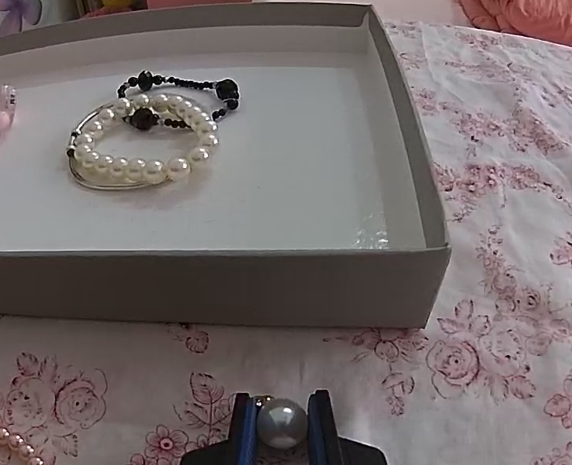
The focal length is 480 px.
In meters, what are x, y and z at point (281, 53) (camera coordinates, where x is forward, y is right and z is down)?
(0.280, -0.003, -0.108)

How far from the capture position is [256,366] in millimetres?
136

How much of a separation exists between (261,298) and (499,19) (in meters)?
1.136

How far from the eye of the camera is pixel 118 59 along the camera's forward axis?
286mm

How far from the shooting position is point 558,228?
0.177 meters

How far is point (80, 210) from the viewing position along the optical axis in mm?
187

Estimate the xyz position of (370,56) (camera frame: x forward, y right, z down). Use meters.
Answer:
(0.255, 0.047, -0.098)

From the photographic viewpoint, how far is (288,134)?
219mm

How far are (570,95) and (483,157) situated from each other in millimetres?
123

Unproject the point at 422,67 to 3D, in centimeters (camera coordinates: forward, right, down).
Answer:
(27.9, 8.3, -10.3)

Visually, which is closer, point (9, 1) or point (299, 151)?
point (299, 151)

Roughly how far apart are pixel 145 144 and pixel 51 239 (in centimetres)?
6.6

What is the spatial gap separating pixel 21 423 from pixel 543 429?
0.155 meters

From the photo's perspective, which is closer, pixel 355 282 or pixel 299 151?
pixel 355 282

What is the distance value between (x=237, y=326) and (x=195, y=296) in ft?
0.064

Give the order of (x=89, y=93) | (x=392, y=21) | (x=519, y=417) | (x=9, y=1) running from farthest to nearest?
1. (x=9, y=1)
2. (x=392, y=21)
3. (x=89, y=93)
4. (x=519, y=417)

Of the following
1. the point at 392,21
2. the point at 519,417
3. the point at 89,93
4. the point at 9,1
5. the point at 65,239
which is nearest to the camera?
the point at 519,417

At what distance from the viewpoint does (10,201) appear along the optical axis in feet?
0.638

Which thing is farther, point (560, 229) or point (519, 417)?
point (560, 229)

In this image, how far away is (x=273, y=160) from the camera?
20.5cm

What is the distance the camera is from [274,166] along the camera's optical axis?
0.664 feet

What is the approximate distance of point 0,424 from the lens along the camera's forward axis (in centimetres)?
12.0

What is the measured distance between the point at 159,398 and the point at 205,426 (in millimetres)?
16
